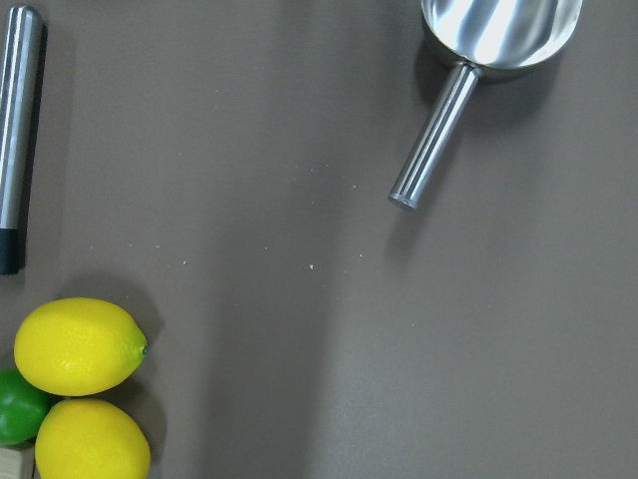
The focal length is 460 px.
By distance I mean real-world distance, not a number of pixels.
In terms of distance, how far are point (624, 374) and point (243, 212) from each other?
287mm

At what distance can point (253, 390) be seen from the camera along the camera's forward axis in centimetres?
34.4

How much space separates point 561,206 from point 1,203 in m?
0.41

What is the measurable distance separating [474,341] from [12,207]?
35.7 centimetres

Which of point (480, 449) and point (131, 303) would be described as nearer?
point (480, 449)

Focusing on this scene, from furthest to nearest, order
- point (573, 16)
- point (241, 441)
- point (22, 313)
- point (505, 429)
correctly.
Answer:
point (22, 313), point (241, 441), point (505, 429), point (573, 16)

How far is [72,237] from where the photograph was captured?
1.189ft

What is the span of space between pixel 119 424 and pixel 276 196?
195 millimetres

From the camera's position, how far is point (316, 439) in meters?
0.34

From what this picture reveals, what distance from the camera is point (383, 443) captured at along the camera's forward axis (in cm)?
33.1

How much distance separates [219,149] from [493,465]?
0.30 m

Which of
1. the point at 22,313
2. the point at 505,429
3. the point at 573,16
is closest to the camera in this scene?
the point at 573,16

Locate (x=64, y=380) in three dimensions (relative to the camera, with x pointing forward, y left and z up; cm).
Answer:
(30.2, 16.8, -9.4)

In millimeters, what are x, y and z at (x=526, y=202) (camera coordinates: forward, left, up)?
(318, -142, 25)

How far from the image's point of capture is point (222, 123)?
13.62 inches

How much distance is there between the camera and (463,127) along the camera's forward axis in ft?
1.06

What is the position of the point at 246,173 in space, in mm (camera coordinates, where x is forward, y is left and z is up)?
(344, 55, 48)

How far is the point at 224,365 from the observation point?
34.7cm

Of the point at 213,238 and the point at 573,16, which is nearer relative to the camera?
the point at 573,16

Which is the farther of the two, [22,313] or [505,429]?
[22,313]

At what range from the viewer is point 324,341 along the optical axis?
0.34 meters

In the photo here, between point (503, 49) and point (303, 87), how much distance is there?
0.451ft

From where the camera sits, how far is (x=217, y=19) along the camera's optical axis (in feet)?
1.14
